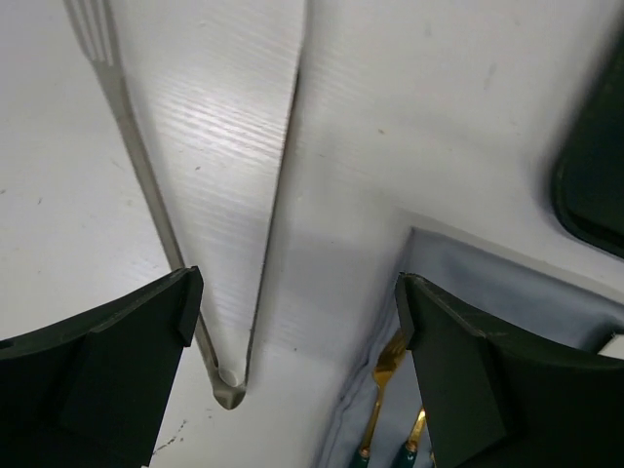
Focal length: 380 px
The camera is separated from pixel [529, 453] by 68 mm.
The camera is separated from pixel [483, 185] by 240 mm.
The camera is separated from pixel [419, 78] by 228 mm.
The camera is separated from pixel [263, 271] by 250 mm.
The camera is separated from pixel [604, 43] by 224 mm.
